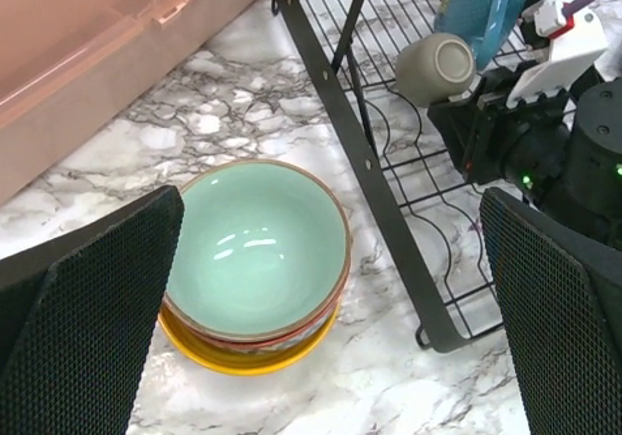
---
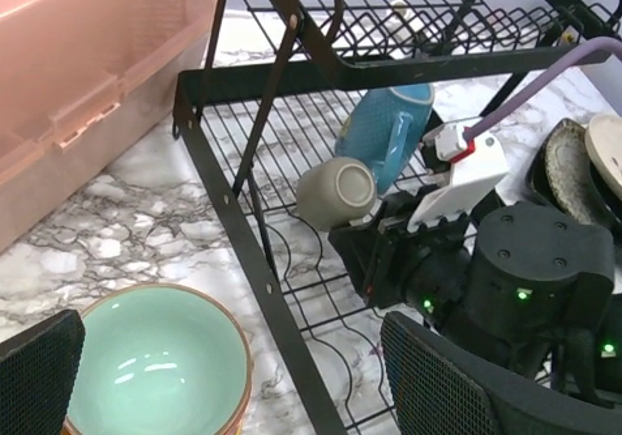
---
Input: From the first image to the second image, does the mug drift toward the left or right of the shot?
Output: left
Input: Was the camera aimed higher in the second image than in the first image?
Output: yes
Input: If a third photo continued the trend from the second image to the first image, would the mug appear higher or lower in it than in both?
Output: higher
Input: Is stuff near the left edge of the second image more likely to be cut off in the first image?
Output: no
